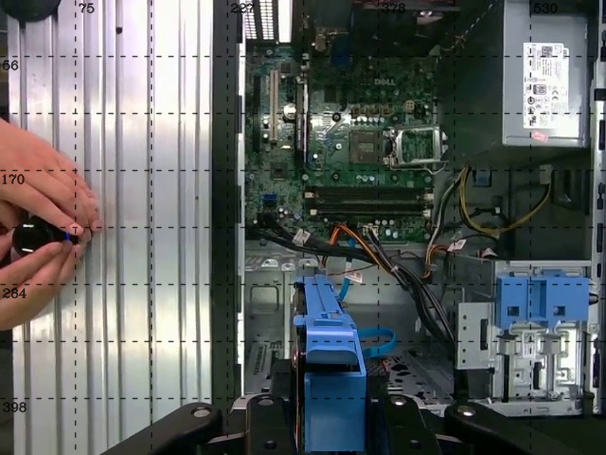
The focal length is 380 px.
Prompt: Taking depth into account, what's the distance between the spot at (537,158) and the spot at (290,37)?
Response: Around 12.2 inches.

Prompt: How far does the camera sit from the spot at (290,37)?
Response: Around 17.8 inches.

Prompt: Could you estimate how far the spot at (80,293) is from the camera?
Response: Around 18.9 inches.

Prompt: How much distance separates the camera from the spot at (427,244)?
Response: Around 19.2 inches.

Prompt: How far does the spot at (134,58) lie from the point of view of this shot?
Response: Around 18.9 inches.

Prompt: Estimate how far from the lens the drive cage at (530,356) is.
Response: Around 13.4 inches.

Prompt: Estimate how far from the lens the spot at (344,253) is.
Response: Around 16.5 inches.

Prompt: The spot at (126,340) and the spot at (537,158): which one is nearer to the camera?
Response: The spot at (537,158).

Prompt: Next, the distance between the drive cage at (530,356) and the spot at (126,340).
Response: Around 18.1 inches.

